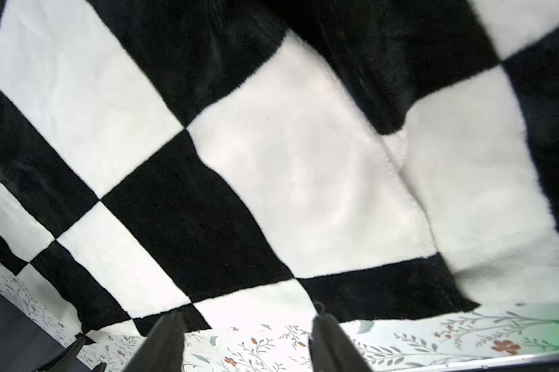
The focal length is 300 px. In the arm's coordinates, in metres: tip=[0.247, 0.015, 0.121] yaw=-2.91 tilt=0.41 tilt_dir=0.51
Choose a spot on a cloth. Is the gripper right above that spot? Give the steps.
Cloth: at (430, 151)
Going straight down, the gripper lands at: (327, 151)
Gap right in the image: about 0.053 m
Gap up in the image: about 0.011 m
Image right, in the arm's axes = (cos(yaw), sin(yaw)) = (cos(-2.91), sin(-2.91)) = (-0.973, -0.230)
Image up, in the arm's axes = (-sin(yaw), cos(yaw)) = (0.230, -0.973)
Move = gap right * image right + gap up * image up = 0.053 * (-0.973, -0.230) + 0.011 * (0.230, -0.973) = (-0.049, -0.023) m
Target = tip + move = (0.247, 0.015) + (-0.049, -0.023) = (0.198, -0.008) m
Length of the move = sqrt((-0.049)^2 + (-0.023)^2) = 0.054 m
Lined up (within 0.02 m)? 0.054 >= 0.02, so no
